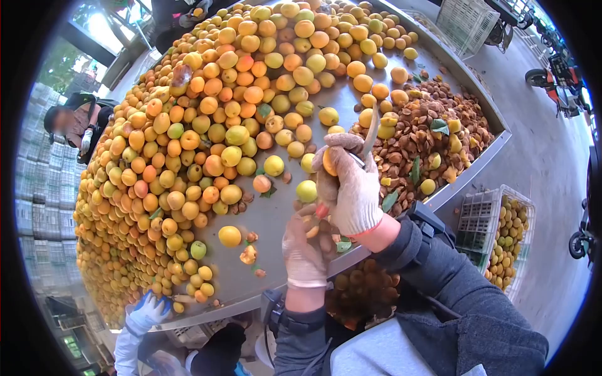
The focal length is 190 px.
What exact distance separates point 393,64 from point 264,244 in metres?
0.620

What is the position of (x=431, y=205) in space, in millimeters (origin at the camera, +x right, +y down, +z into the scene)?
(237, 31, 321)

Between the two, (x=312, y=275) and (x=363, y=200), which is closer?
(x=363, y=200)

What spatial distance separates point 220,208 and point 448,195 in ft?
1.630

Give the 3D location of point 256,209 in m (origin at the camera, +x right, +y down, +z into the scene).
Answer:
(-0.119, 0.043, 0.422)

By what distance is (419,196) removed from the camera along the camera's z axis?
1.195ft

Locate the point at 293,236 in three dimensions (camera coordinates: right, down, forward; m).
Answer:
(-0.023, 0.067, 0.271)

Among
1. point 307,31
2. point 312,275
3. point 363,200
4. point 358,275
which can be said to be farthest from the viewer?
point 358,275

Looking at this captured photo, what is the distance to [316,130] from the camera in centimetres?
43.4

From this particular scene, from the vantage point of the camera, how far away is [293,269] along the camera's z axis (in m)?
0.258

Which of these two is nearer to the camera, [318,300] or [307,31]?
[318,300]

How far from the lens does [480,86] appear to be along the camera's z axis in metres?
0.335

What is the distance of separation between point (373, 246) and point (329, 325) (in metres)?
0.297

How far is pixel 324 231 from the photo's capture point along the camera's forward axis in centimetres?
29.0

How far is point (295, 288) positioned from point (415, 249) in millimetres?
181

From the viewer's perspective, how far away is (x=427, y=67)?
414 mm

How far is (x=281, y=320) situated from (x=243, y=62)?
1.704 ft

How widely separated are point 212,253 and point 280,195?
0.789ft

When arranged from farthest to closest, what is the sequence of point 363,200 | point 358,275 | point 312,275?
point 358,275, point 312,275, point 363,200

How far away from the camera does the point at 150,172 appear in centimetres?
32.2

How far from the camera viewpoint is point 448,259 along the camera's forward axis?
230mm

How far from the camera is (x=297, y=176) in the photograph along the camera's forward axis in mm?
425

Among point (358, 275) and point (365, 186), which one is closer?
point (365, 186)
